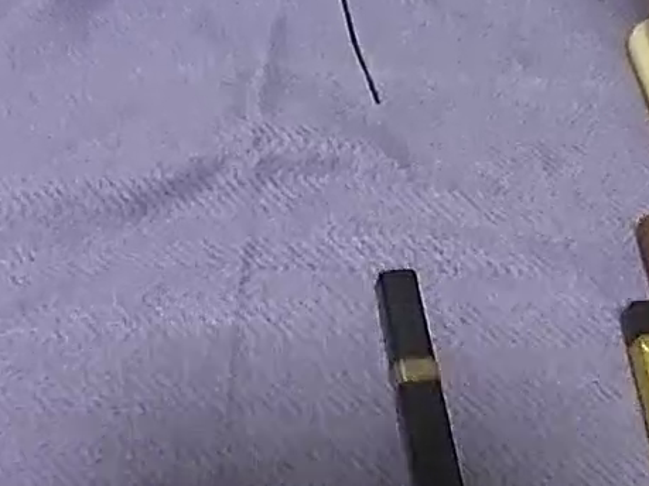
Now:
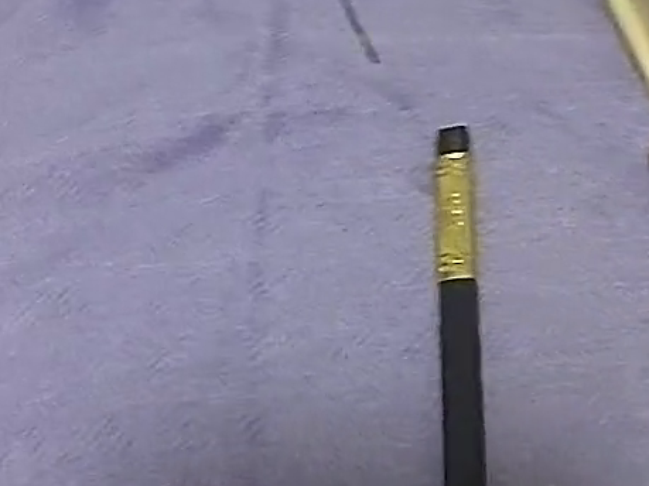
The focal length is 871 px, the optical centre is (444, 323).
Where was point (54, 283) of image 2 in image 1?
[24, 333]
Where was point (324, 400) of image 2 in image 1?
out of view
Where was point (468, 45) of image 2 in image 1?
[479, 88]
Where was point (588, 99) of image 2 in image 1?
[602, 159]
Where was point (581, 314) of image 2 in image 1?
[578, 407]
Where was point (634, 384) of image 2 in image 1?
out of view
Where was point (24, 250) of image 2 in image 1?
out of view
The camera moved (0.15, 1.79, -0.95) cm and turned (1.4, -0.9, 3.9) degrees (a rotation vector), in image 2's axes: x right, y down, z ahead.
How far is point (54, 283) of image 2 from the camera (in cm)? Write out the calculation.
Match in image 1: (24, 333)
Lens distortion: too large to triangulate
Estimated depth ~ 15.3 cm
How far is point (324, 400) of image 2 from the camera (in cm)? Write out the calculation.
Match in image 1: out of view, so can't triangulate
Estimated depth ~ 14.3 cm
